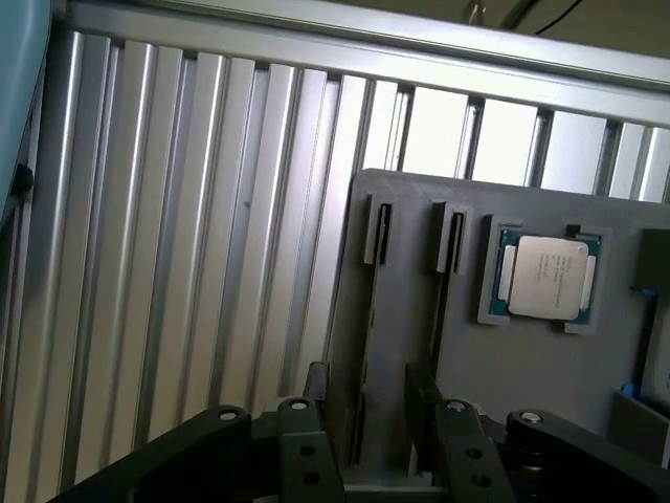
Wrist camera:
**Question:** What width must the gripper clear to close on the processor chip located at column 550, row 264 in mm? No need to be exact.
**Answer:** 37

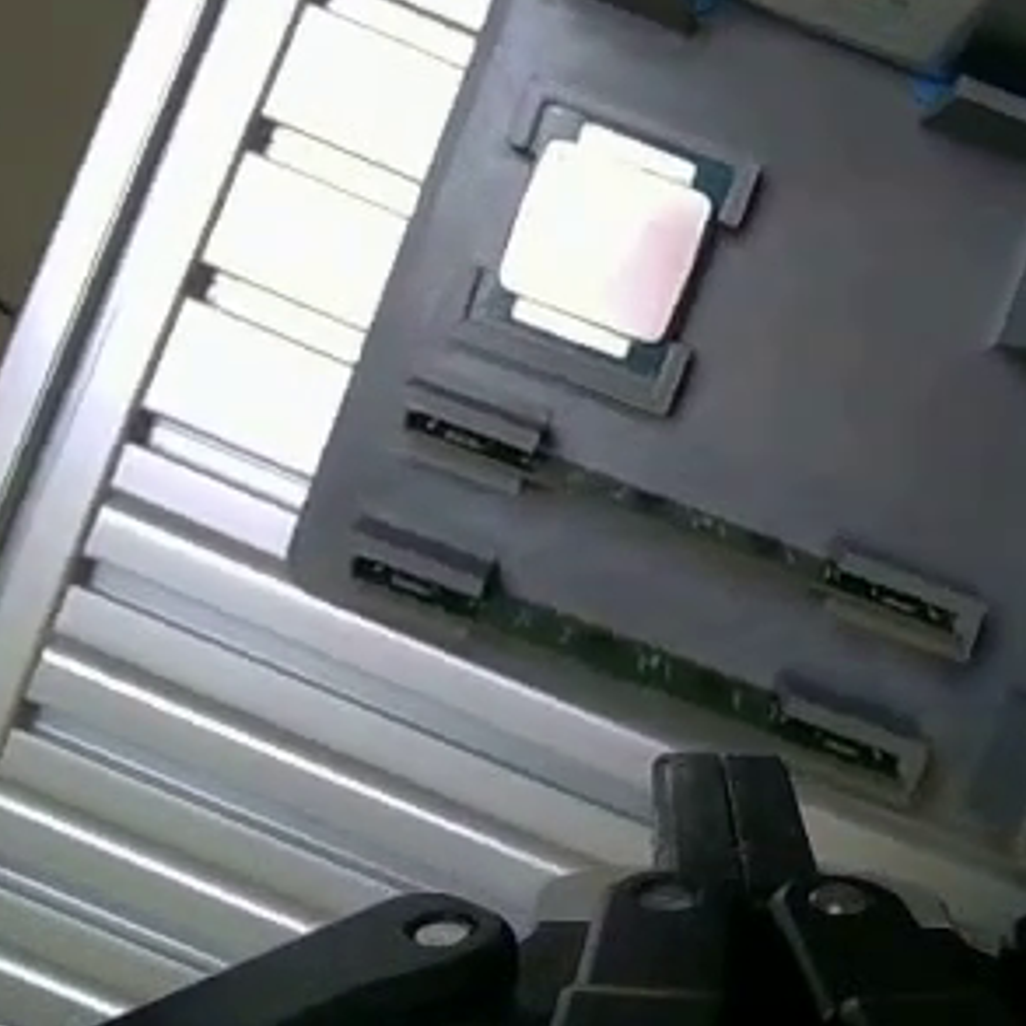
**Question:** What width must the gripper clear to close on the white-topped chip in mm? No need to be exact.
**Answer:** 43

